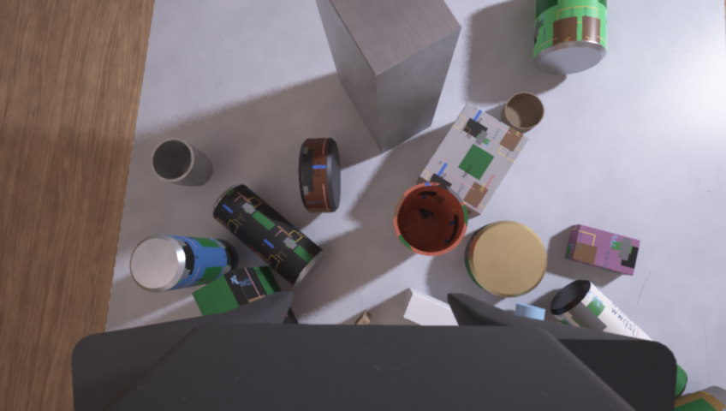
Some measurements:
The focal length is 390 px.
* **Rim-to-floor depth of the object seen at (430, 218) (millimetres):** 105 millimetres
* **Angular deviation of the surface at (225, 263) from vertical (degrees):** 0 deg
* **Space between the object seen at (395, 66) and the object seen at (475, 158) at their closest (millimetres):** 24 millimetres
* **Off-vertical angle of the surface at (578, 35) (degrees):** 81 deg
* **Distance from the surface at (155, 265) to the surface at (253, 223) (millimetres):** 110 millimetres
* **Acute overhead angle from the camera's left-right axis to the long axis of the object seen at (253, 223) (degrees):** 39 deg
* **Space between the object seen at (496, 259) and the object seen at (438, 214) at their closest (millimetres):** 27 millimetres
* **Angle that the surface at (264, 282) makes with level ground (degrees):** 90 deg
